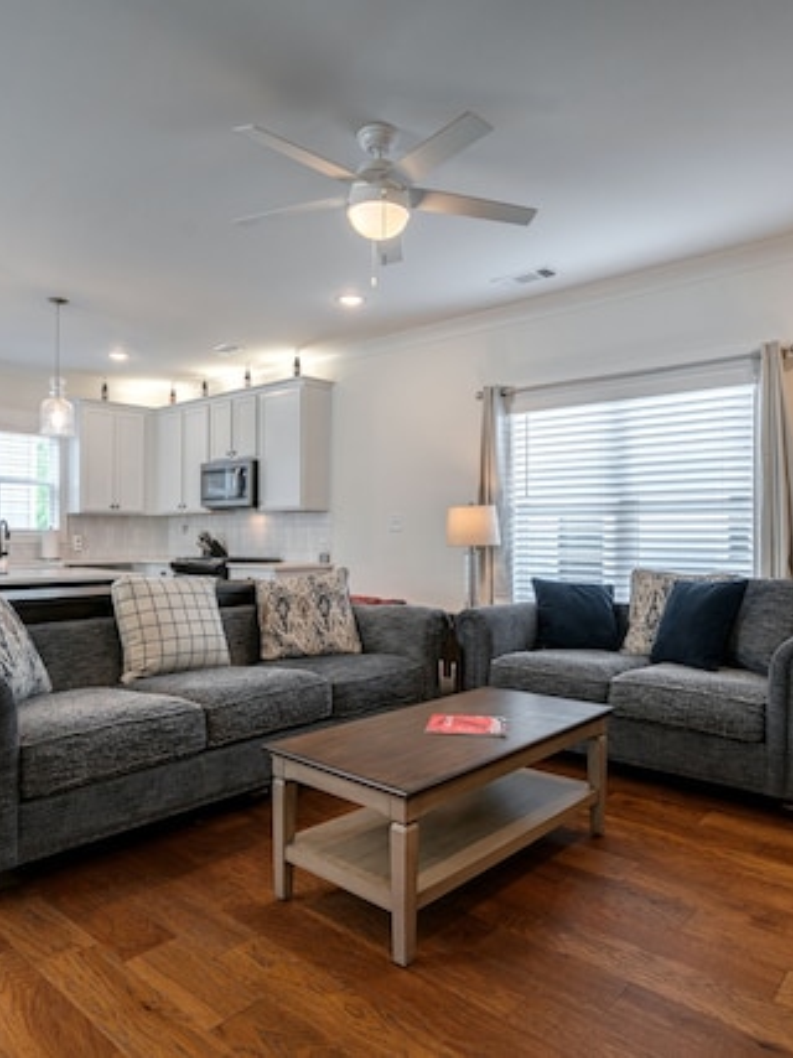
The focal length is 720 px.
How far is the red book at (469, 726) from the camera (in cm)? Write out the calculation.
Opposite edges: (426, 723), (505, 726)
Actual size ≈ 26.7 cm
Apparent size = √((505 − 426)² + (726 − 723)²) = 79 px
Depth = focal length × actual size / apparent size = 720 × 26.7 / 79 = 243.3 cm
